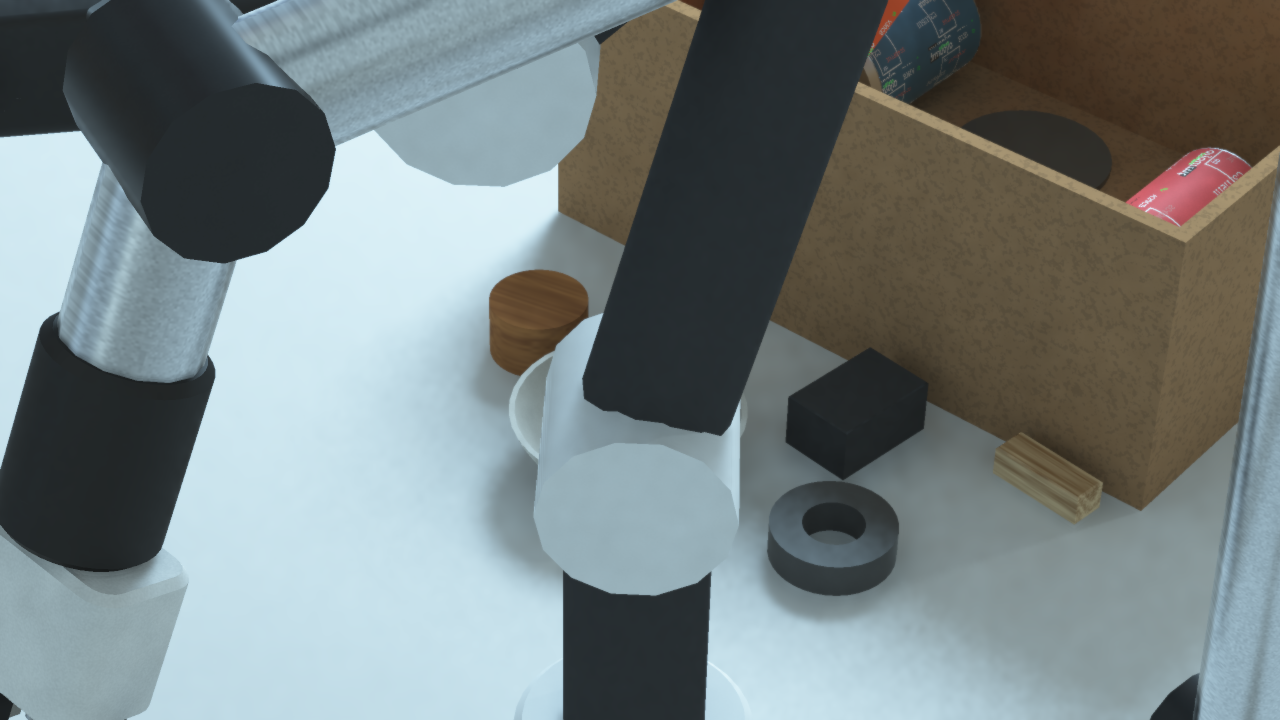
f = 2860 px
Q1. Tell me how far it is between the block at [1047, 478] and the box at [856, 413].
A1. 0.10 m

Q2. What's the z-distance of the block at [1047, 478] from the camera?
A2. 1.46 m

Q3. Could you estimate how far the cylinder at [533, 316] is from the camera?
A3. 1.54 m

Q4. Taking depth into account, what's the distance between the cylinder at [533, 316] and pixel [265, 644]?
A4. 0.25 m

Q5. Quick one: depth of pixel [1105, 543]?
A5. 1.45 m

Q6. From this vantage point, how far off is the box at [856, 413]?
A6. 1.48 m

